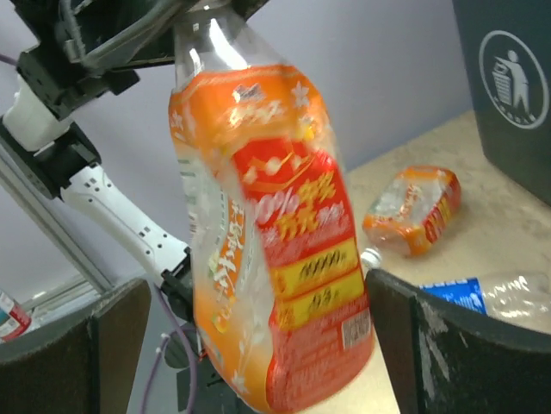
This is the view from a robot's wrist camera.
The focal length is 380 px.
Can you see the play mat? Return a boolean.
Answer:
False
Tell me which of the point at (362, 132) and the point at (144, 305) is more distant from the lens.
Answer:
point at (362, 132)
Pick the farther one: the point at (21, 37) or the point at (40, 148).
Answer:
point at (21, 37)
